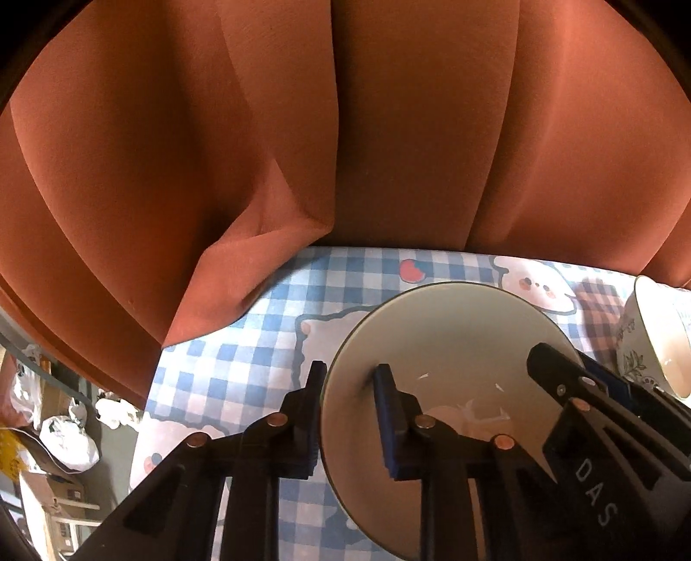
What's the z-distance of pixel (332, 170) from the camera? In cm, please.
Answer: 13.9 centimetres.
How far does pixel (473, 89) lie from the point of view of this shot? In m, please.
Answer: 0.103 metres.
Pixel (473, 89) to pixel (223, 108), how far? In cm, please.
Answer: 18.4 centimetres.
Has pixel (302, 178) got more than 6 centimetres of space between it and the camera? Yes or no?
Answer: Yes.
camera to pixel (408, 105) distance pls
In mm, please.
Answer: 116 millimetres.
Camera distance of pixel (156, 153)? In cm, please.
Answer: 15.2 centimetres.
